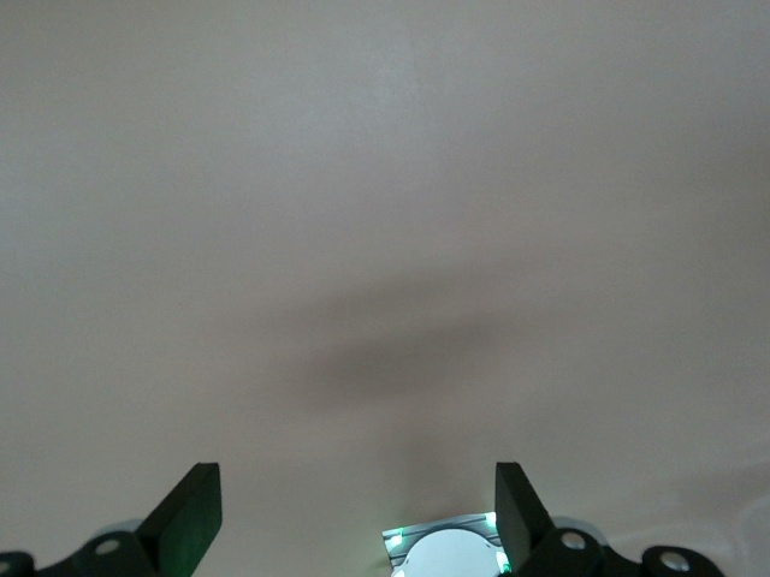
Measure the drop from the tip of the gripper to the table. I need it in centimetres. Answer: The fingertips are 44.3 cm off the table.
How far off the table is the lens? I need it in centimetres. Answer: The camera is 58.6 cm above the table.
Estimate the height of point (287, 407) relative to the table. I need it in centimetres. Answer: Measured up from the table, point (287, 407) is at 0.0 cm.
